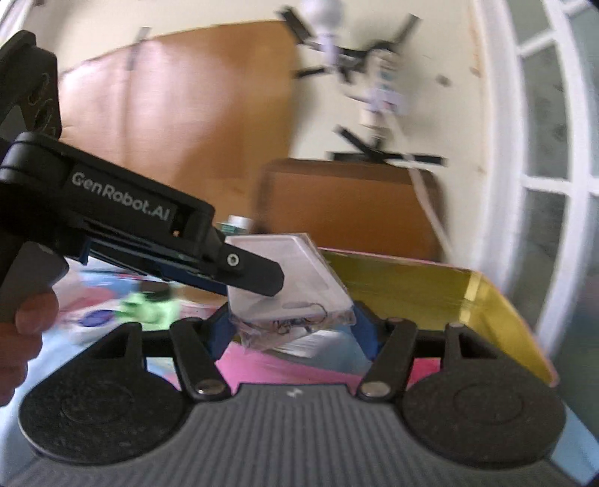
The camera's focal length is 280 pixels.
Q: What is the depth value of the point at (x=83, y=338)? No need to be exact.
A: 26 cm
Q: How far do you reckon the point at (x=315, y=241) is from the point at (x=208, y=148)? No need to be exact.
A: 28 cm
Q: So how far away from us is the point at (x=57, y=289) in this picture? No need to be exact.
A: 31 cm
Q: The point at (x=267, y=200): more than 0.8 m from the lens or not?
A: no
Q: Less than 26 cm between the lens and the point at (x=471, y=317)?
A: no
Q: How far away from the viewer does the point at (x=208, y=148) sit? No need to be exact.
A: 52 cm
